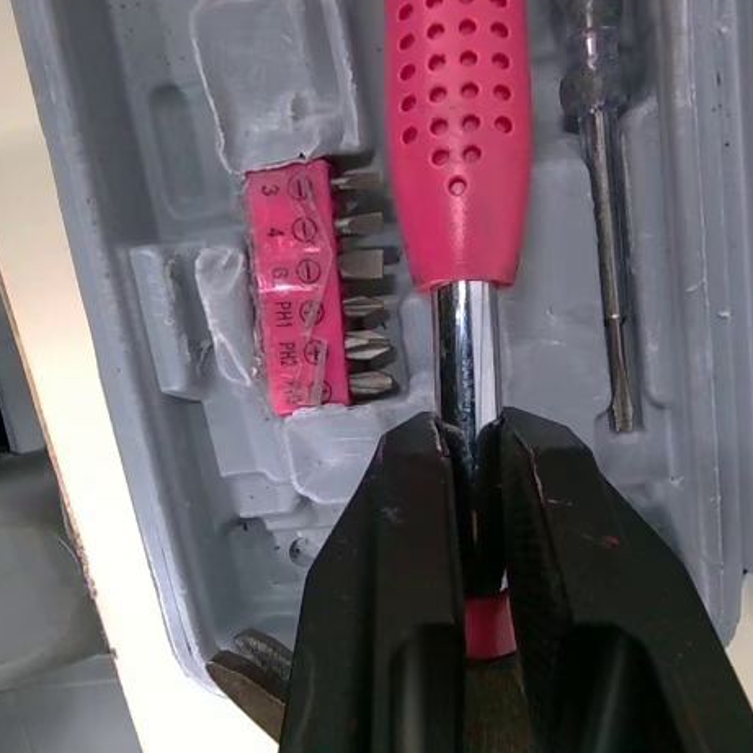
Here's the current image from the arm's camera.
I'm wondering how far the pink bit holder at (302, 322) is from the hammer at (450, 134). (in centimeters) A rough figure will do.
5 cm.

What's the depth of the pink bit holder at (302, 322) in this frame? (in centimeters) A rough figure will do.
12 cm.

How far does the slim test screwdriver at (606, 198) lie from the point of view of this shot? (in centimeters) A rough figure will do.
12 cm.

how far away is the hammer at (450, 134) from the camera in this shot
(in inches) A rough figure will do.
4 in.

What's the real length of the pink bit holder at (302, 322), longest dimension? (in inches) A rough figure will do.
2 in.

